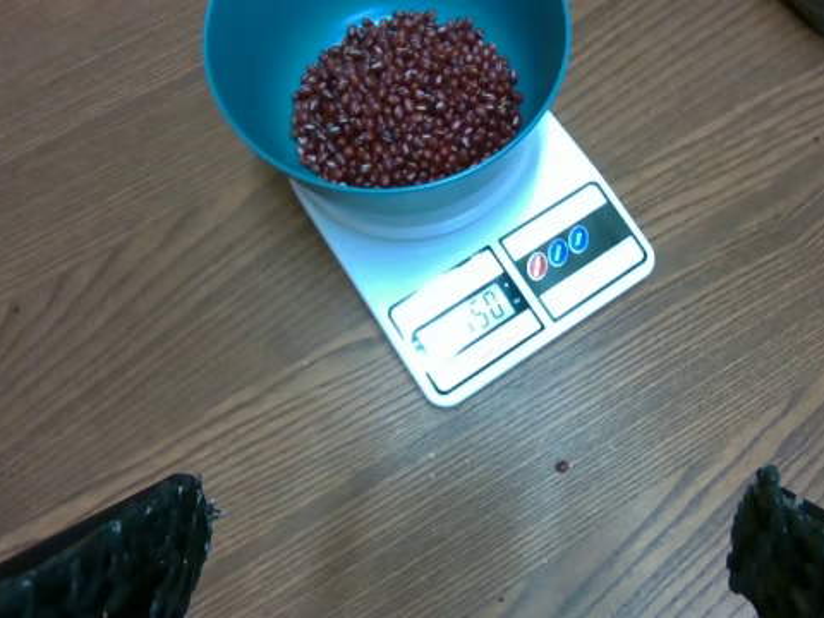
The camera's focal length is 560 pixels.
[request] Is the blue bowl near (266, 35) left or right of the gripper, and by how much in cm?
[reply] 10.9 centimeters left
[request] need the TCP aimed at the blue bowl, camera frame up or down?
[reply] up
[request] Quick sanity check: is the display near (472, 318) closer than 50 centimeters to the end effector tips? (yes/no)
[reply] yes
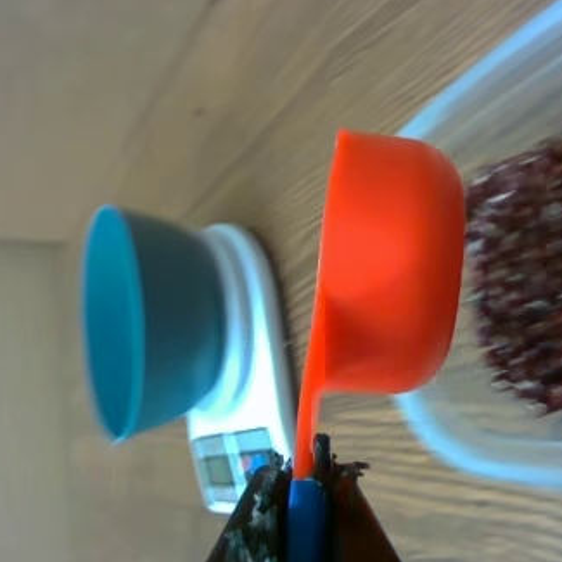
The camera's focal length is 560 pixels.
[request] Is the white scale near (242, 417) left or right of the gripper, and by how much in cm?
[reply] 5.7 centimeters left
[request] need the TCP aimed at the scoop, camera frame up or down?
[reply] up
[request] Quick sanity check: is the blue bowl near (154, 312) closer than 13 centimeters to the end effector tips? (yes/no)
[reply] no
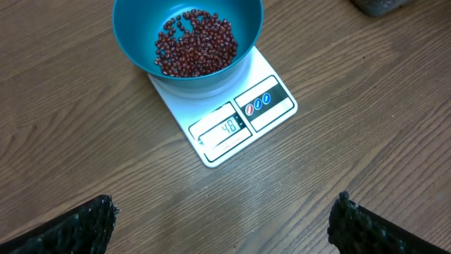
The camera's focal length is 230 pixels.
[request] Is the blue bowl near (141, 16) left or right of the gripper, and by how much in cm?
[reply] 10.8 centimeters left
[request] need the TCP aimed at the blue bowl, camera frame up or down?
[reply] up
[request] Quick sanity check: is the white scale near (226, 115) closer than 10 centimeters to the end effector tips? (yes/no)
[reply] no
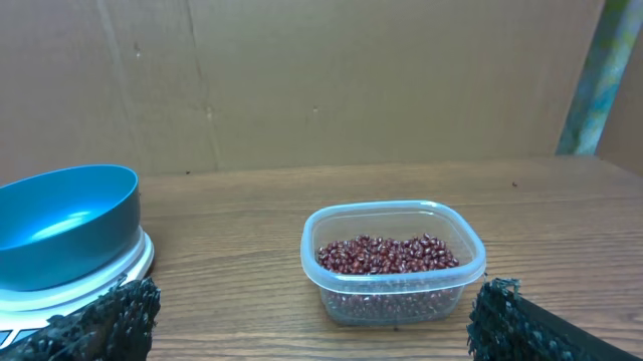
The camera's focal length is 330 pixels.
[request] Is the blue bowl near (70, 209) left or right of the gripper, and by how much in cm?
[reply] 30.7 centimeters left
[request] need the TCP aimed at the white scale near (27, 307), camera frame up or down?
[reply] down
